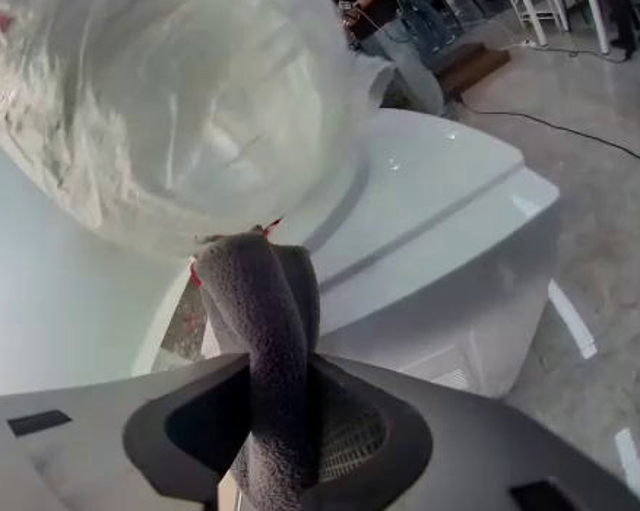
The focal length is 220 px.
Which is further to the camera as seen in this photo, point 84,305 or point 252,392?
point 84,305

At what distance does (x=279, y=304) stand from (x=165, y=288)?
69.3 cm

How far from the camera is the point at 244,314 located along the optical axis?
8.9 cm

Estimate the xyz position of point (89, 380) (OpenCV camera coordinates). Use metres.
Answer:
(-0.515, 0.303, 0.306)

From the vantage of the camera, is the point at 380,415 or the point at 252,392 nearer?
the point at 380,415

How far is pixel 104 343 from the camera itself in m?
0.372

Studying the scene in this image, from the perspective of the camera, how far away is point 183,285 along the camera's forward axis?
0.640 m

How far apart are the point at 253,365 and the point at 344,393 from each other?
1.57 inches

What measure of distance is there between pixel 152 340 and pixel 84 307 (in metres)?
0.206

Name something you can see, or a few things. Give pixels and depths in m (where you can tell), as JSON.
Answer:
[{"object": "grey cloth", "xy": [275, 335], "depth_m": 0.091}, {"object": "plastic-wrapped bottle", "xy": [135, 69]}, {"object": "white water dispenser", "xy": [440, 224]}]

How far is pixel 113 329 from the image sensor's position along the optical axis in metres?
0.406

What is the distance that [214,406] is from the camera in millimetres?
66

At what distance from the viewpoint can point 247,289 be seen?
9.0 centimetres

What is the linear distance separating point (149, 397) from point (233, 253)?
0.065m

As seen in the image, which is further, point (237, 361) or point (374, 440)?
point (237, 361)

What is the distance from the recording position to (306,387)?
0.094m

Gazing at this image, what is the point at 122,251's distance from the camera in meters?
0.521

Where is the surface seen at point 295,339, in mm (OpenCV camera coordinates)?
(-10, 37, 94)
